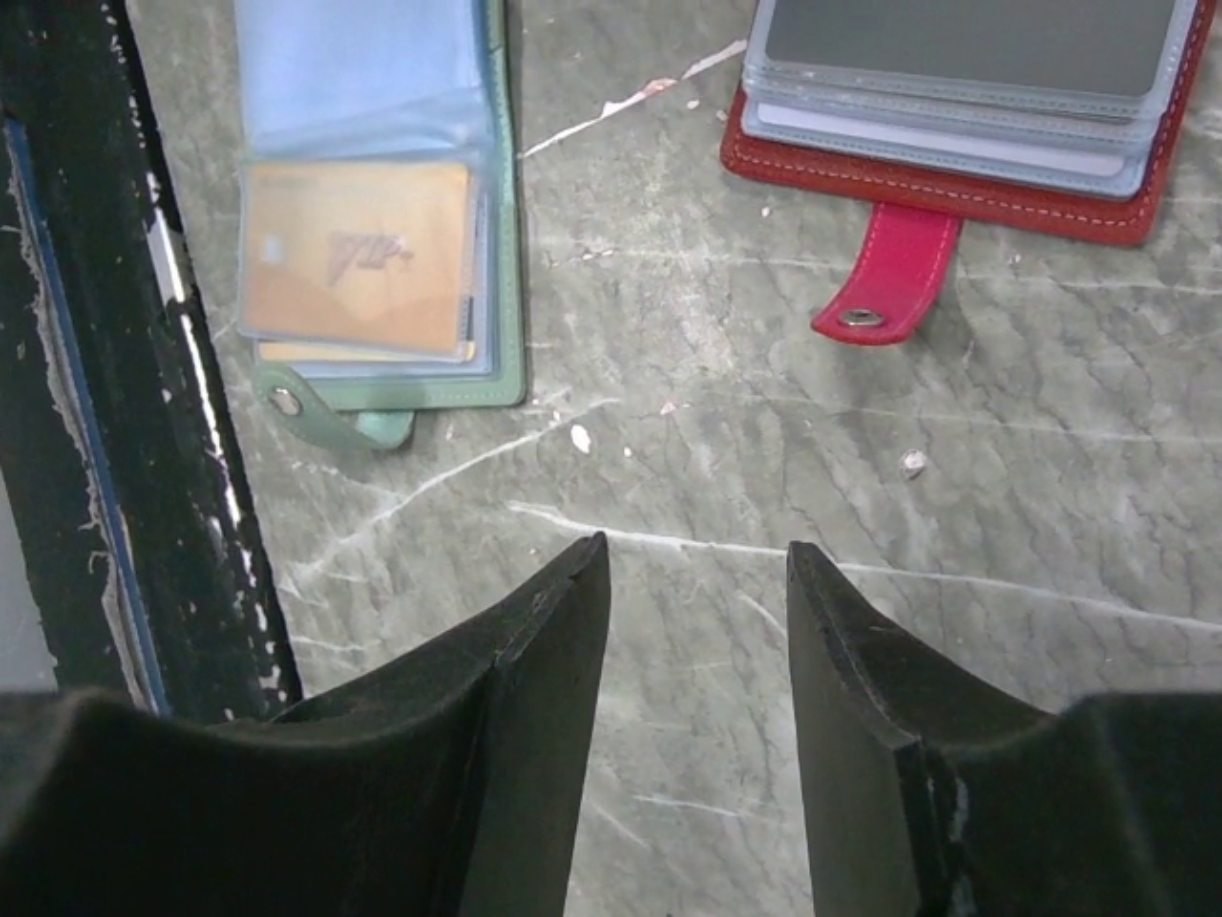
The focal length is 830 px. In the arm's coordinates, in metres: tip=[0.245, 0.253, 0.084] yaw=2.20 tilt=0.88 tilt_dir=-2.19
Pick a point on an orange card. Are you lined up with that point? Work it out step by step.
Orange card: at (356, 255)
Where the gripper would land if lowered straight down: (805, 513)
Offset right in the picture ~ -0.138 m
Offset up in the picture ~ 0.075 m
Picture right, in the arm's axes = (cos(yaw), sin(yaw)) = (cos(2.20), sin(2.20)) = (-0.589, 0.808)
Picture up, in the arm's axes = (-sin(yaw), cos(yaw)) = (-0.808, -0.589)
Move = offset right * picture right + offset up * picture up = -0.138 * (-0.589, 0.808) + 0.075 * (-0.808, -0.589) = (0.021, -0.156) m
Target = tip + move = (0.245, 0.253) + (0.021, -0.156) = (0.266, 0.097) m
Length of the move = sqrt(0.021**2 + (-0.156)**2) = 0.157 m
Lined up (within 0.02 m)? 0.157 >= 0.02, so no
